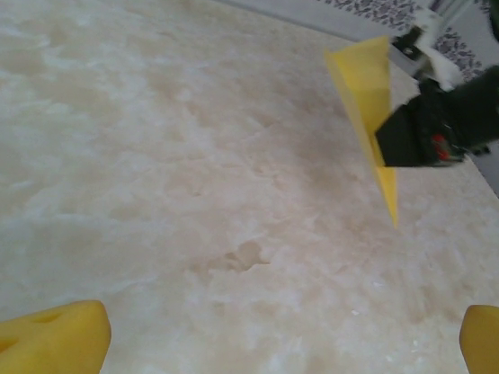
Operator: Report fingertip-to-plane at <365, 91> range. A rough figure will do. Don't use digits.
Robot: thirty centimetres
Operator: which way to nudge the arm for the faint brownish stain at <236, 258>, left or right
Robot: left
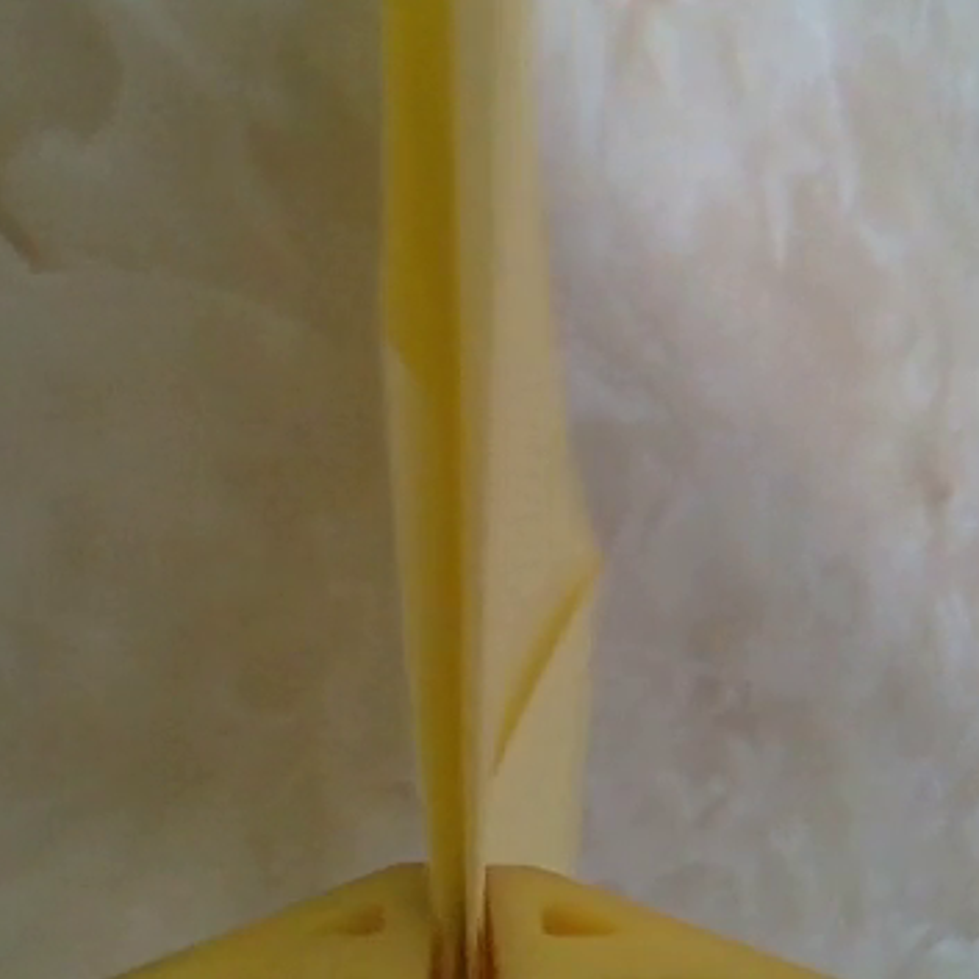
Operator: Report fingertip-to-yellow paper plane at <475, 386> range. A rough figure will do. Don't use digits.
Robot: eight centimetres
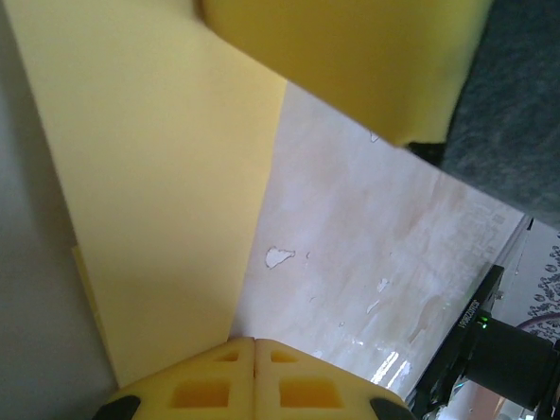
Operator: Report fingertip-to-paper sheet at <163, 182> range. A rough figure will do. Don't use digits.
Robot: five centimetres
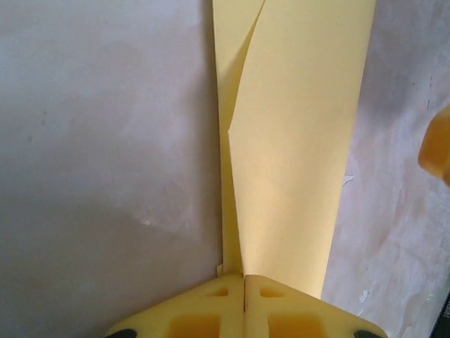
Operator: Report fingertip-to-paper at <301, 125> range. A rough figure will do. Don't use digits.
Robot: five centimetres
